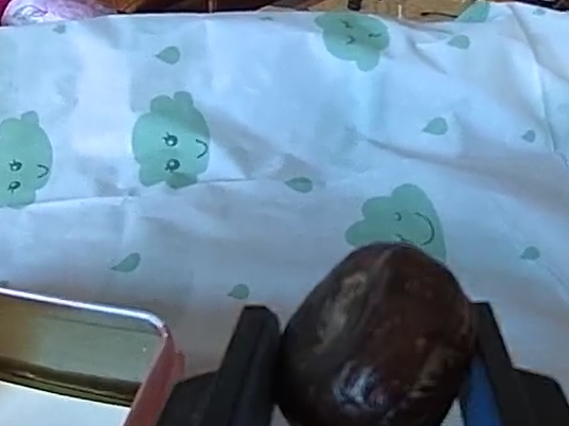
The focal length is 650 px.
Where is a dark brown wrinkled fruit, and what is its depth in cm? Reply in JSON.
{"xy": [374, 360], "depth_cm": 9.6}
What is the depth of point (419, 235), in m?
0.30
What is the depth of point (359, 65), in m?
0.37
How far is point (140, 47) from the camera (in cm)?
36.4
